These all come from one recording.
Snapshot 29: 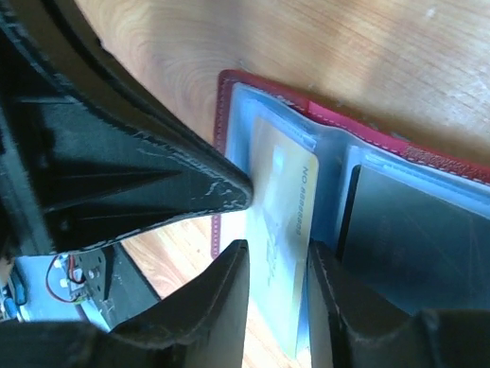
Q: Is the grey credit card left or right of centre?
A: right
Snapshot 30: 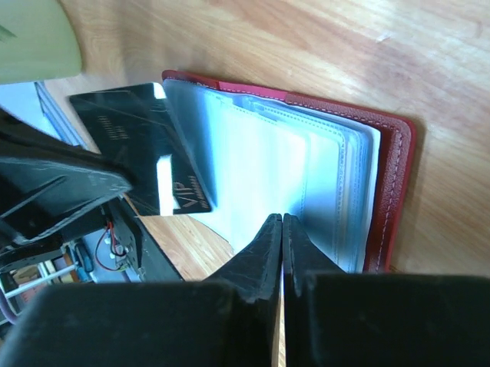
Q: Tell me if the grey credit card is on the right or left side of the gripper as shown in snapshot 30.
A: left
